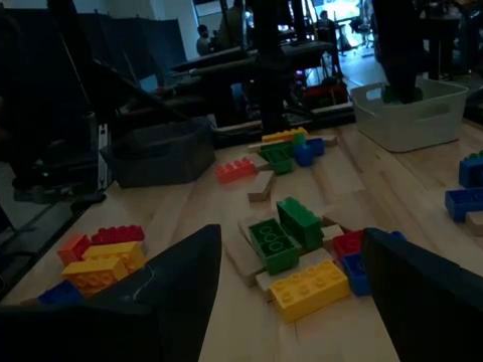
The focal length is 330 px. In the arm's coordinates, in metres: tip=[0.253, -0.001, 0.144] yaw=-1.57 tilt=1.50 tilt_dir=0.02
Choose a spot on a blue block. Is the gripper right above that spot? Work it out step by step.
Blue block: pixel (352, 260)
Going straight down, the gripper lands: below the image
Gap right in the image ≈ 0.042 m
Gap up in the image ≈ 0.151 m
Image right, in the arm's axes = (cos(yaw), sin(yaw)) = (cos(-1.57), sin(-1.57)) = (0.001, -1.000)
Image up, in the arm's axes = (-sin(yaw), cos(yaw)) = (1.000, 0.001)
Move = gap right × image right + gap up × image up = 0.042 × (0.001, -1.000) + 0.151 × (1.000, 0.001) = (0.151, -0.042) m
Target = tip + move = (0.253, -0.001) + (0.151, -0.042) = (0.404, -0.043) m
Length of the move = √(0.151² + (-0.042)²) = 0.157 m
Lined up (within 0.02 m)? 0.157 ≥ 0.02, so no
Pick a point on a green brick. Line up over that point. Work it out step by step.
Green brick: pixel (276, 250)
Going straight down, the gripper lands: below the image
Gap right in the image ≈ -0.026 m
Gap up in the image ≈ 0.164 m
Image right, in the arm's axes = (cos(yaw), sin(yaw)) = (cos(-1.57), sin(-1.57)) = (0.001, -1.000)
Image up, in the arm's axes = (-sin(yaw), cos(yaw)) = (1.000, 0.001)
Move = gap right × image right + gap up × image up = -0.026 × (0.001, -1.000) + 0.164 × (1.000, 0.001) = (0.164, 0.026) m
Target = tip + move = (0.253, -0.001) + (0.164, 0.026) = (0.417, 0.025) m
Length of the move = √(0.164² + 0.026²) = 0.166 m
Lined up before moving (within 0.02 m)? 0.166 ≥ 0.02, so no
